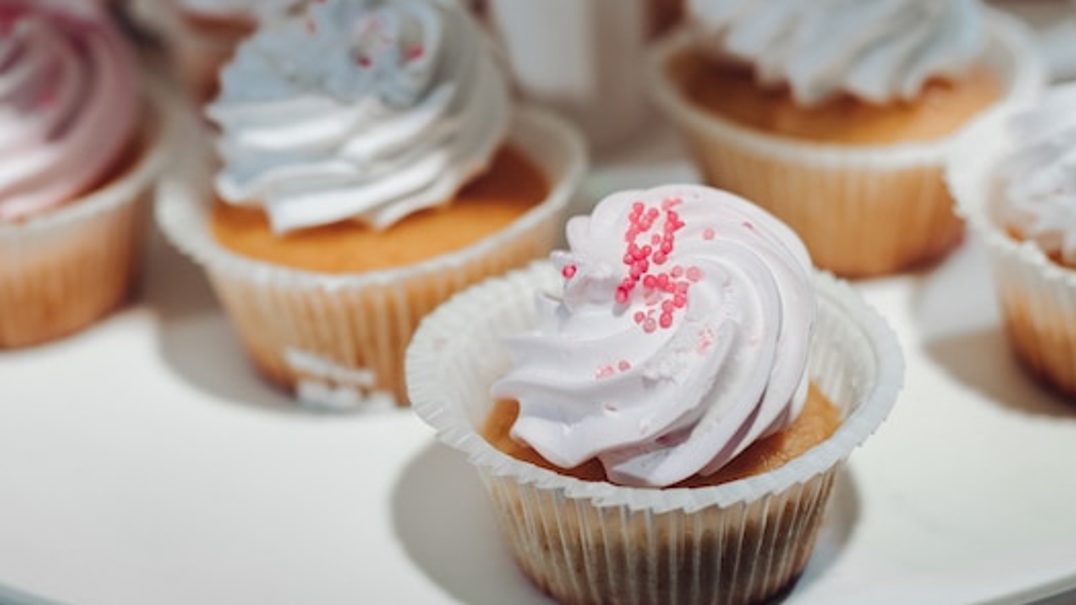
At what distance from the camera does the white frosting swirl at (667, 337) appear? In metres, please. About 0.372 m.
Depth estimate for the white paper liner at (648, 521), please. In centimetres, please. Roughly 37.0 cm.
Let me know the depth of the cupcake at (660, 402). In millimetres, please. The cupcake at (660, 402) sits about 368 mm away.
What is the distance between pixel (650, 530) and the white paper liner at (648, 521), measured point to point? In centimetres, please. That's roughly 0.2 cm.
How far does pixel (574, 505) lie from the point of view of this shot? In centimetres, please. Pixel (574, 505) sits about 37.2 cm away.
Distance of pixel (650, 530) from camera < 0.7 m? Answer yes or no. Yes
